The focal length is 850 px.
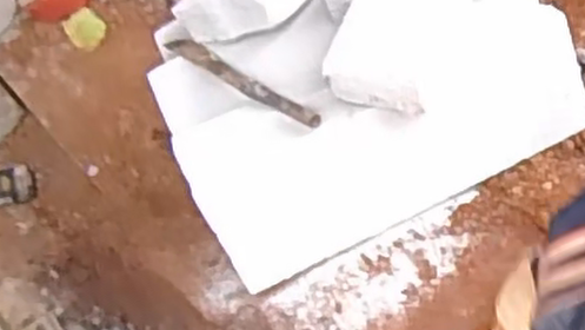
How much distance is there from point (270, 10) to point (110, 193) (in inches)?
23.88

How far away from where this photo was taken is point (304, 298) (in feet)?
4.346

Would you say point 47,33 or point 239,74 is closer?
point 239,74

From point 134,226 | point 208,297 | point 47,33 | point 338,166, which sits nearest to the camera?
point 338,166

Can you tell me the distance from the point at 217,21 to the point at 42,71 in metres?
0.536

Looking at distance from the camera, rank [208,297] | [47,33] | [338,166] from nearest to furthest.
[338,166]
[208,297]
[47,33]

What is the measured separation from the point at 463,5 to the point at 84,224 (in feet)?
2.992

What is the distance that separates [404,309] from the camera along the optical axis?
1.276 meters

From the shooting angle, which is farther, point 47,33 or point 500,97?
point 47,33

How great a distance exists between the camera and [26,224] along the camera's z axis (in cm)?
181.9

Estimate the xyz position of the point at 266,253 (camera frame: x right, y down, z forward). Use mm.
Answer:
(-39, 135, 1302)

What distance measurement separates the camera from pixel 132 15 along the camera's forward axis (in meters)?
1.817

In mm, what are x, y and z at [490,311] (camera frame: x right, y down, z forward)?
(286, 212, 1210)

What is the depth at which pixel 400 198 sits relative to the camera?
131.0 cm

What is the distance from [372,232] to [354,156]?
0.478 ft

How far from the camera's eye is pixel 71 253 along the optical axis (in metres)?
1.742

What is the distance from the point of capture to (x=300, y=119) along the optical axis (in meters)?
1.226

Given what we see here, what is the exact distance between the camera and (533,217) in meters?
1.285

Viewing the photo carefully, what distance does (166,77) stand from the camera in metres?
1.433

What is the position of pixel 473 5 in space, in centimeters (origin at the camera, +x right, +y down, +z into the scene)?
(27.9, -24.6, 130.6)

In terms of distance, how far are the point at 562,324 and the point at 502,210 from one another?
703 millimetres

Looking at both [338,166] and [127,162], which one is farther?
[127,162]

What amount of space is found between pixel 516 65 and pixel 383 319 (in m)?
0.443
